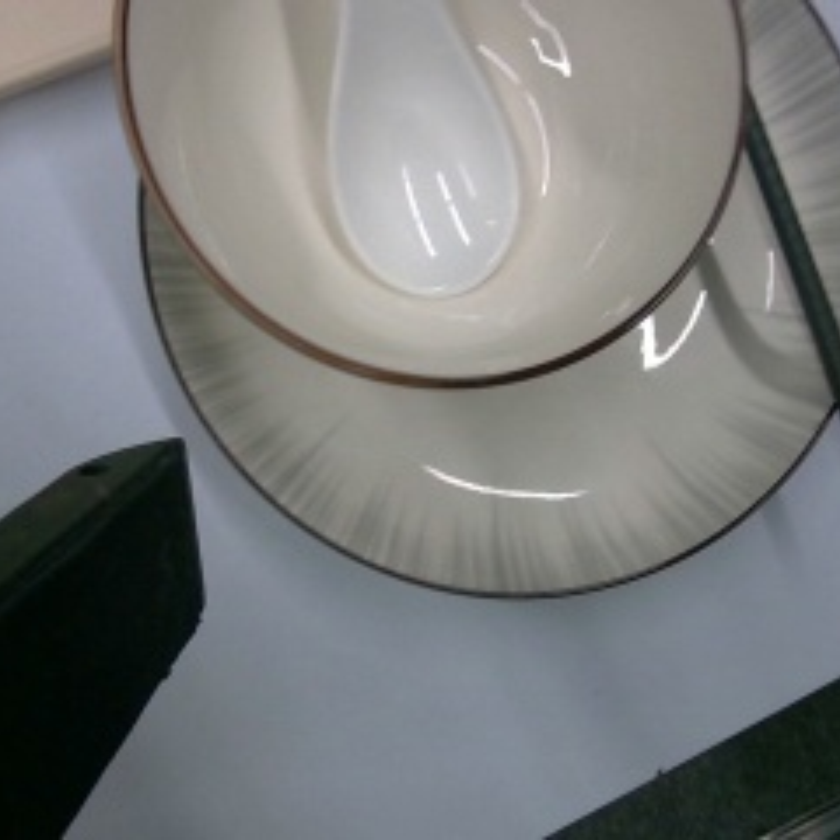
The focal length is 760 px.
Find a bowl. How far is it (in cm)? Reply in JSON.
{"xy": [610, 75], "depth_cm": 17.4}
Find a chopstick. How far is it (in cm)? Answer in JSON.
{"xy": [838, 362], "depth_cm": 19.3}
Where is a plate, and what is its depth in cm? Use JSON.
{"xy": [544, 484], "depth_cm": 21.2}
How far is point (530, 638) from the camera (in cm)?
22.2
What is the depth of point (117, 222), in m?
0.198
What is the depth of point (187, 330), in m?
0.176
